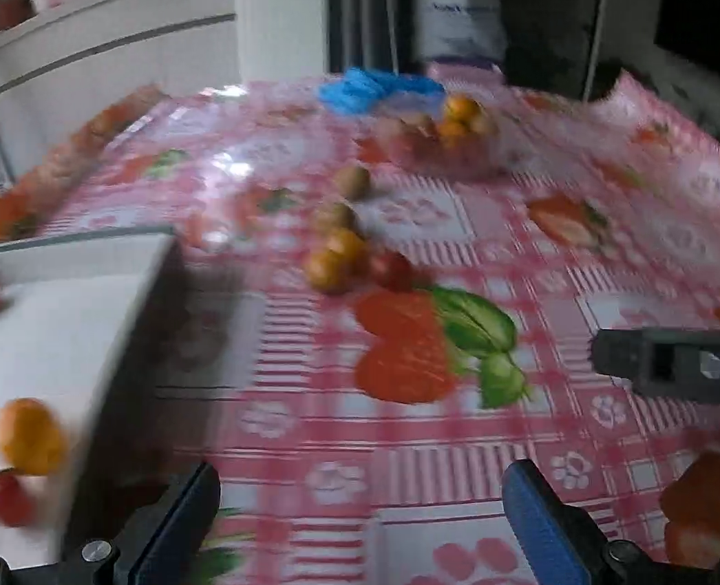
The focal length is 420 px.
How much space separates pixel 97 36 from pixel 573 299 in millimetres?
1653

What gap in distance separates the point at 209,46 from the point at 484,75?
2.966 feet

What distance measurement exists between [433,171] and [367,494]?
0.26m

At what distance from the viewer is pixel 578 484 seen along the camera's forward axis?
0.14 metres

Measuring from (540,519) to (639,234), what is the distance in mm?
309

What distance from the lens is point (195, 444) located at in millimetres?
160

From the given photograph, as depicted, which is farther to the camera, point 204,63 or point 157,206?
point 204,63

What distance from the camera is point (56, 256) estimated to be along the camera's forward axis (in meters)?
0.23

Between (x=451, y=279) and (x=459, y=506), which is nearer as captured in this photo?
(x=459, y=506)

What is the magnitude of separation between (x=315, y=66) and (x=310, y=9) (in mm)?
193

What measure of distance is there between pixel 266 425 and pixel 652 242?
1.053ft

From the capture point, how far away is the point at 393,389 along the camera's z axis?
18.4 centimetres

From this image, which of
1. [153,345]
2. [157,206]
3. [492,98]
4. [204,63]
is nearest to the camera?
[153,345]

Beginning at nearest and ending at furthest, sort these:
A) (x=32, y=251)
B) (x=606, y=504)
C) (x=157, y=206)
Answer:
1. (x=606, y=504)
2. (x=32, y=251)
3. (x=157, y=206)

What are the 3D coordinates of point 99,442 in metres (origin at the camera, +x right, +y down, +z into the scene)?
(-0.100, 0.054, 0.132)

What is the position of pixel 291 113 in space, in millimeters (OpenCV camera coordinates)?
(-83, -223, 489)

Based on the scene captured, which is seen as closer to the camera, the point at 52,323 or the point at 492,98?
the point at 52,323

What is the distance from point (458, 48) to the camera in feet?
3.93

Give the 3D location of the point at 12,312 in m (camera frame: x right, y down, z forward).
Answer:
(-0.236, 0.004, 0.218)

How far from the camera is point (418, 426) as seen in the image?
16.9cm

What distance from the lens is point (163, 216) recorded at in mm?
306

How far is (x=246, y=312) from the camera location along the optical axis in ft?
0.73

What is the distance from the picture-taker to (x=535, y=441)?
0.531ft
